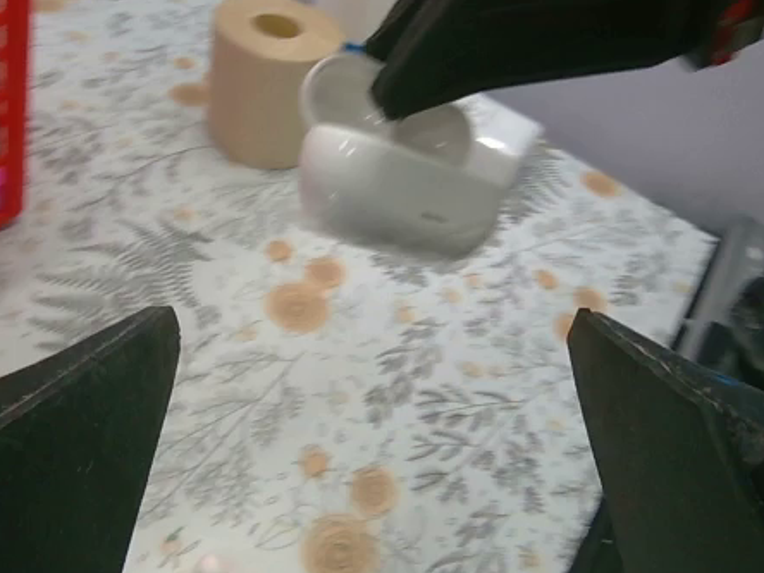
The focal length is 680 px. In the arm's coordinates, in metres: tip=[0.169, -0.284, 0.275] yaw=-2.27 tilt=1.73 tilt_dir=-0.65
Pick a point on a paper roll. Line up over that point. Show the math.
Paper roll: at (274, 38)
Spot straight below the gripper: below the picture
Offset right in the picture ≈ -0.054 m
Offset up in the picture ≈ 0.398 m
Picture right, in the arm's axes = (cos(yaw), sin(yaw)) = (cos(-2.27), sin(-2.27)) = (-0.644, -0.765)
Picture up, in the arm's axes = (-sin(yaw), cos(yaw)) = (0.765, -0.644)
Move = offset right · picture right + offset up · picture up = -0.054 · (-0.644, -0.765) + 0.398 · (0.765, -0.644) = (0.339, -0.215) m
Target = tip + move = (0.169, -0.284) + (0.339, -0.215) = (0.508, -0.499) m
Distance to move = √(0.339² + (-0.215)²) = 0.401 m
Lined up already (within 0.02 m)? 0.401 ≥ 0.02, so no
